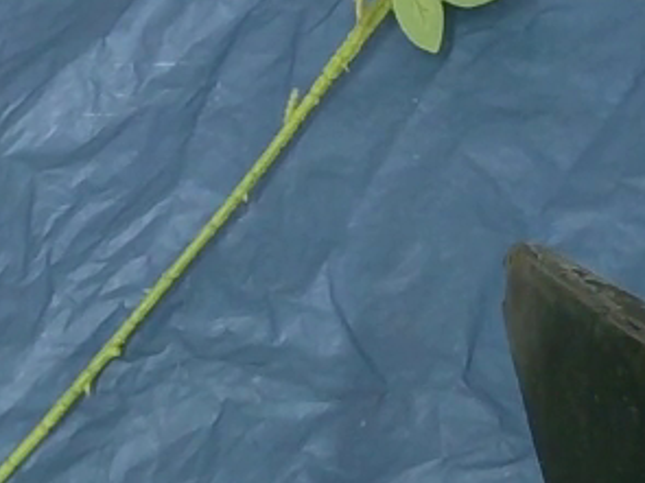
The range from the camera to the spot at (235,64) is 41.3 cm.
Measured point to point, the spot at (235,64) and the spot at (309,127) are 5.2 cm apart.
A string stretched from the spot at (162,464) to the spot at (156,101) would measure 15.9 cm.
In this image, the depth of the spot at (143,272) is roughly 38.7 cm.
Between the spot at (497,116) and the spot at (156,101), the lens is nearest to the spot at (497,116).
